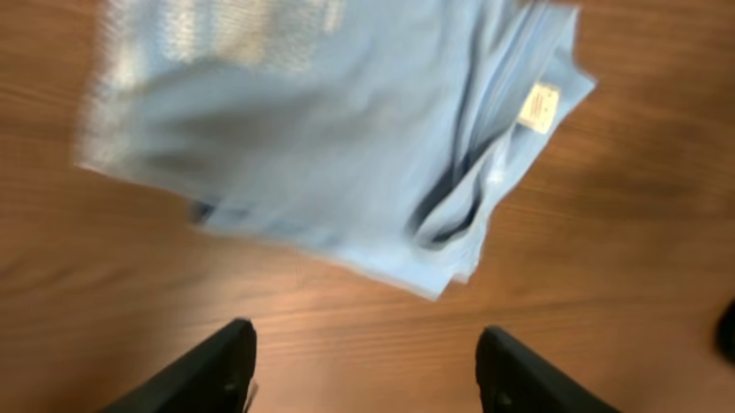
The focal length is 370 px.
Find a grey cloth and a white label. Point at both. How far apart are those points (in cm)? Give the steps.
Grey cloth: pixel (315, 113), depth ≈ 22.3 cm
White label: pixel (536, 115), depth ≈ 21.6 cm
Gap in the image plane ≈ 13.0 cm
Depth gap = 22.3 - 21.6 = 0.7 cm
Distance = √(gap in the image plane² + depth gap²) = √(13.0² + 0.7²) = 13.0 cm
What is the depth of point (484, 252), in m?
0.289
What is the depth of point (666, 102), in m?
0.273
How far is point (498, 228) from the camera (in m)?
0.284
